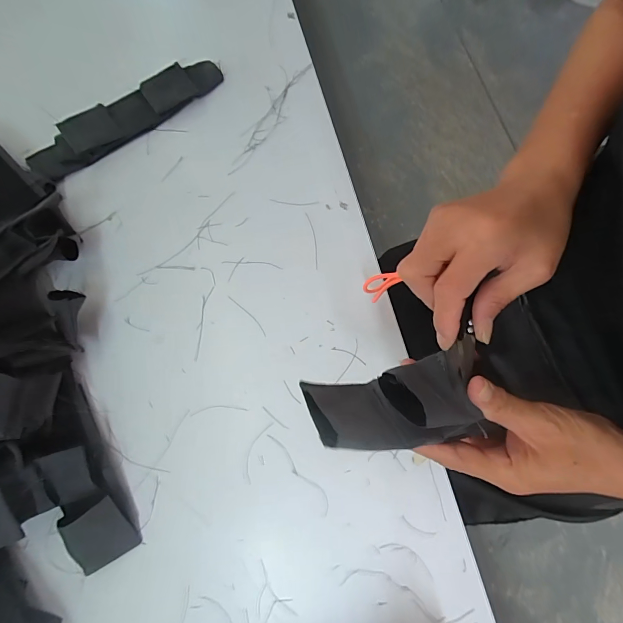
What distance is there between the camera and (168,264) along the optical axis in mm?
364

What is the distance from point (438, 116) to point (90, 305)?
4.442 feet

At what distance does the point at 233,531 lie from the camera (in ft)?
0.979

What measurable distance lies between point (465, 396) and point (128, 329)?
304 mm

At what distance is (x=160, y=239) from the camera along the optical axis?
0.371 metres

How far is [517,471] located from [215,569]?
0.247 m

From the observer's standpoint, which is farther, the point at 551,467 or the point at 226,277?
the point at 226,277

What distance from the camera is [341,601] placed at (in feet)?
0.927

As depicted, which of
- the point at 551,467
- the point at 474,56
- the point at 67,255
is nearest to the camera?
the point at 551,467

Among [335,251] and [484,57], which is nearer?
[335,251]

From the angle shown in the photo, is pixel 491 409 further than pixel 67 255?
No

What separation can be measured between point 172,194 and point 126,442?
0.836ft

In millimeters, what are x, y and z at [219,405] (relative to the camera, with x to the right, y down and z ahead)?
(-84, 86, 325)

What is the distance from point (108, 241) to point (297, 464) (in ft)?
0.972

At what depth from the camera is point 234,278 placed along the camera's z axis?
356mm

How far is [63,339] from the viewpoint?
0.307m

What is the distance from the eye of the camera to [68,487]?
288 mm

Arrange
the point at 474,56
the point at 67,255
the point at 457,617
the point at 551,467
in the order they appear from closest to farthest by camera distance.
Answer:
the point at 551,467 < the point at 457,617 < the point at 67,255 < the point at 474,56

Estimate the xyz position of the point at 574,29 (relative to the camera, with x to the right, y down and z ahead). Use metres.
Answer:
(1.005, -1.079, 1.358)

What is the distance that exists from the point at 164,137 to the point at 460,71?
1.329 meters

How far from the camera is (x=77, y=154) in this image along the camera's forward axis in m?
0.389

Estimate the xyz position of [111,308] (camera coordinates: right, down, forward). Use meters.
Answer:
(-0.198, -0.003, 0.353)

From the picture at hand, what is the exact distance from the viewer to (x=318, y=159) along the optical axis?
0.386 metres
